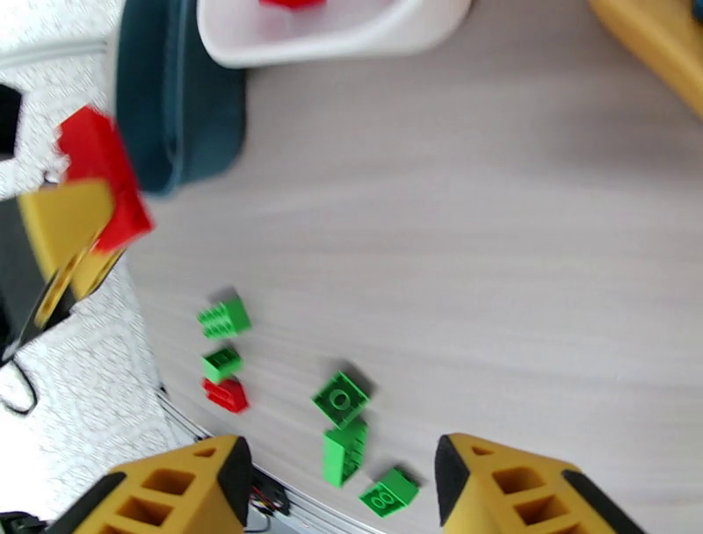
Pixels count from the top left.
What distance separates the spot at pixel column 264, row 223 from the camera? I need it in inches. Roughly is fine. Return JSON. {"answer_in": 11}
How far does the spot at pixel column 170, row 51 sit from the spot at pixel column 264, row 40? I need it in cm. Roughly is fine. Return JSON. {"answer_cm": 19}
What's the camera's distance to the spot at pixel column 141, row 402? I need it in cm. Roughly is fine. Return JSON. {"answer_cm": 65}
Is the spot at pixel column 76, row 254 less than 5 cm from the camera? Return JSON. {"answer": false}
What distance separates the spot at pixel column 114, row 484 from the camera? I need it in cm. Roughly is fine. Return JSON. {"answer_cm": 6}
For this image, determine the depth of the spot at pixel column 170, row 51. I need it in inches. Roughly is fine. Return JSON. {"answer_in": 12}
